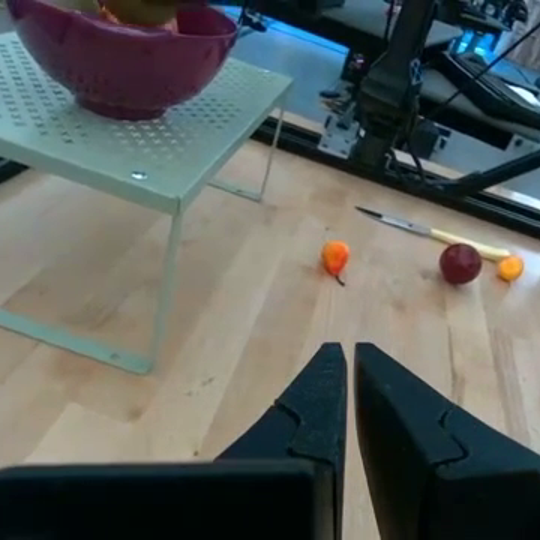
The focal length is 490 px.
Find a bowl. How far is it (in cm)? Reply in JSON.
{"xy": [132, 69], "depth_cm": 28.6}
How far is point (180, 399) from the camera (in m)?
0.355
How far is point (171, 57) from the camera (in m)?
0.290
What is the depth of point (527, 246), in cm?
72.7
